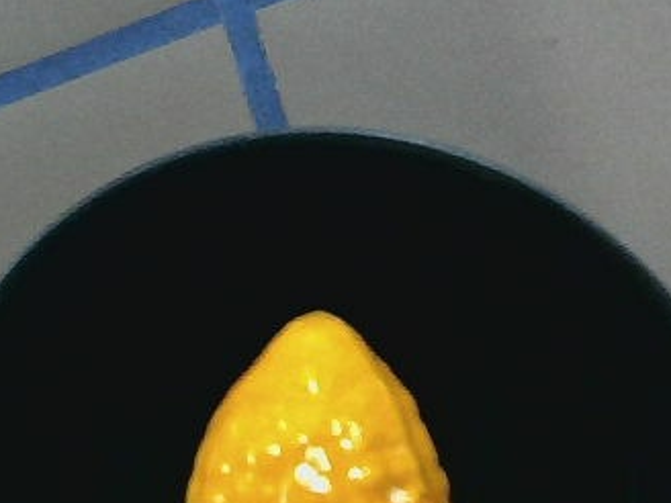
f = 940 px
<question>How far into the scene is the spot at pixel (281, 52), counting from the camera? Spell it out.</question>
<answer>Twenty-eight centimetres.</answer>
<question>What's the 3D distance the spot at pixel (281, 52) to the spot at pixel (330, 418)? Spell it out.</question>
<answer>Fourteen centimetres.</answer>
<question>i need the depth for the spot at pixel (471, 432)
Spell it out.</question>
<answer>Twenty-seven centimetres.</answer>
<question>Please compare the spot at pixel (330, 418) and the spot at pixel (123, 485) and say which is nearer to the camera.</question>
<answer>The spot at pixel (330, 418).</answer>
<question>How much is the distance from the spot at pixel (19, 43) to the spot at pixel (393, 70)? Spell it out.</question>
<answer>Twelve centimetres.</answer>
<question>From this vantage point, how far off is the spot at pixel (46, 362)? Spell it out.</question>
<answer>Twenty-four centimetres.</answer>
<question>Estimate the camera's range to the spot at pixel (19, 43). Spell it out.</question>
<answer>Twenty-nine centimetres.</answer>
